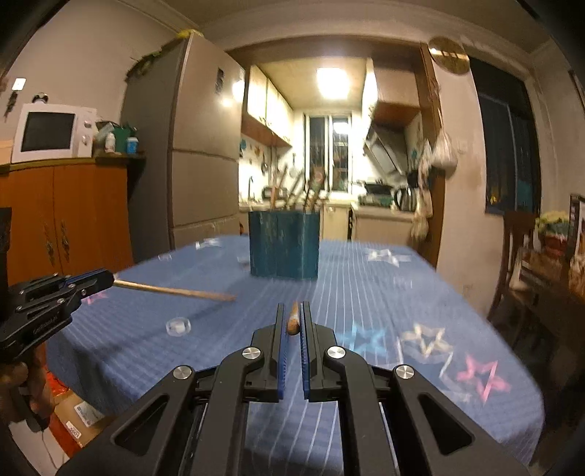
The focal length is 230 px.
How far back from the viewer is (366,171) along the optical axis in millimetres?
3184

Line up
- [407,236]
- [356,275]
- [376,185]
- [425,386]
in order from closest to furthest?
[425,386] < [356,275] < [407,236] < [376,185]

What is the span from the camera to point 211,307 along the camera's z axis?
0.330 meters

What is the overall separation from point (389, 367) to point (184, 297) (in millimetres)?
329

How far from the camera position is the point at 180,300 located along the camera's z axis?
1.126ft

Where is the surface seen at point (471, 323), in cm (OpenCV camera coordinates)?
(27.0, 11.1, 24.5)

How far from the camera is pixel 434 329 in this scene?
249 mm

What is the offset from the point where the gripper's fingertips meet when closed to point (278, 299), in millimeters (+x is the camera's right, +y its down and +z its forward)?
(-22, 45, 234)

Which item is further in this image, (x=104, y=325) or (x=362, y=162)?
(x=362, y=162)

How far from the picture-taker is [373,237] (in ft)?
5.222

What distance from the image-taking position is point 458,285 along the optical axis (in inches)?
48.52

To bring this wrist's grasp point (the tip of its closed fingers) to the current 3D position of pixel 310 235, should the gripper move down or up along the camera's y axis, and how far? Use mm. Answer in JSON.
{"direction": "up", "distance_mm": 62}

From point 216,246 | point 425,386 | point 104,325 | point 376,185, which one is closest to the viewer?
point 425,386

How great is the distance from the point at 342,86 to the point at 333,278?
9.184 feet

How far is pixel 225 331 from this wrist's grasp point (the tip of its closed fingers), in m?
0.175

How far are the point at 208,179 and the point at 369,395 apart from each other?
3.851ft

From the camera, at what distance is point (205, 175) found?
1.040 meters

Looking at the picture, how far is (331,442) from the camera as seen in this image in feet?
0.389

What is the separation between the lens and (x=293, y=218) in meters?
0.411

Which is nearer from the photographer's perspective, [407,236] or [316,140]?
[407,236]

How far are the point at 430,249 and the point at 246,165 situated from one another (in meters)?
2.326

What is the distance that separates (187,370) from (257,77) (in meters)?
2.572

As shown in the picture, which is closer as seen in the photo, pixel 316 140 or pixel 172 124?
pixel 172 124

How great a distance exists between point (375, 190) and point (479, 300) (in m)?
1.414

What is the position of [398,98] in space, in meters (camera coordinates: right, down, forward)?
(0.816, -1.149, 1.292)

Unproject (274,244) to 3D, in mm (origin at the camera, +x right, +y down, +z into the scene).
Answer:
(-33, -11, 436)

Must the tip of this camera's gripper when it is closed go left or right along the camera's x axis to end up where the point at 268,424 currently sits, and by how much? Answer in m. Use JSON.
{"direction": "left", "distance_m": 0.019}
